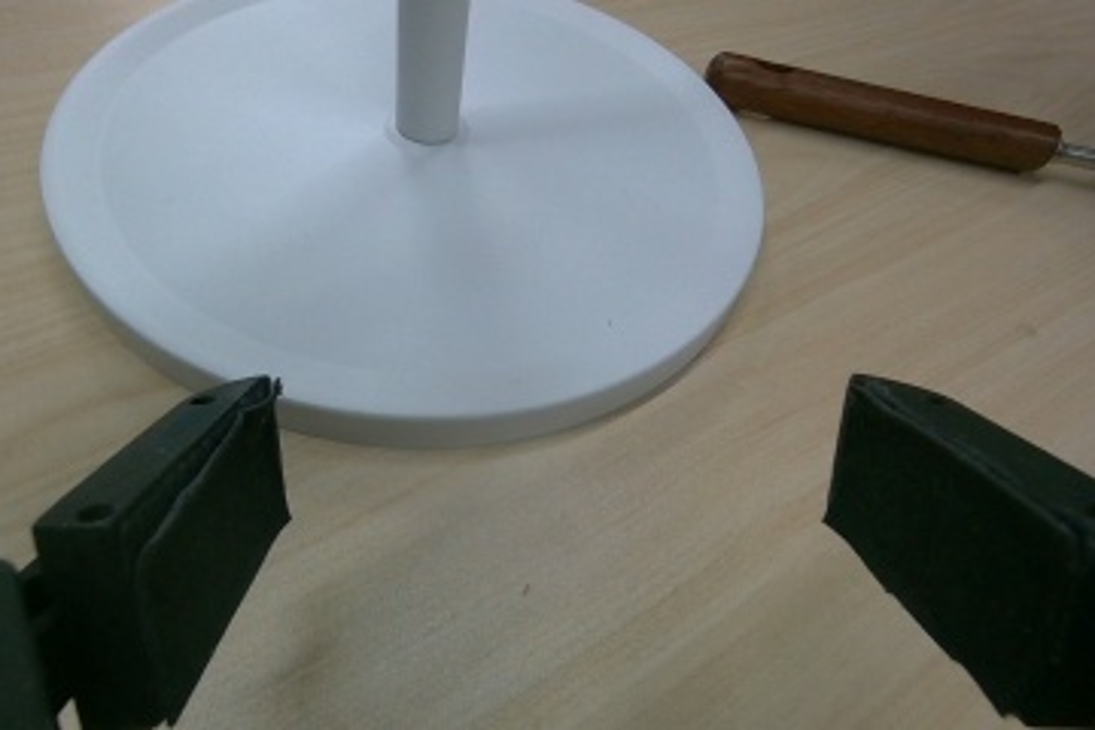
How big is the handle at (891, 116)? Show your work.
Physical size ≈ 12.7 cm
Endpoints: (706, 76), (1053, 152)
Apparent size = sqrt((1053 - 706)^2 + (152 - 76)^2) = 355 px
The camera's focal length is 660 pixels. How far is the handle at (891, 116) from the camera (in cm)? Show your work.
Depth = focal length * physical size / apparent size = 660 * 12.7 / 355 = 23.6 cm
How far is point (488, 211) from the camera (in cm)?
18.4
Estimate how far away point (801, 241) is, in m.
0.209
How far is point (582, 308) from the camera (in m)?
0.167
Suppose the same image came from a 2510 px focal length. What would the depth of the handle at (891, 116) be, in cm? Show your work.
Depth = focal length * physical size / apparent size = 2510 * 12.7 / 355 = 89.8 cm
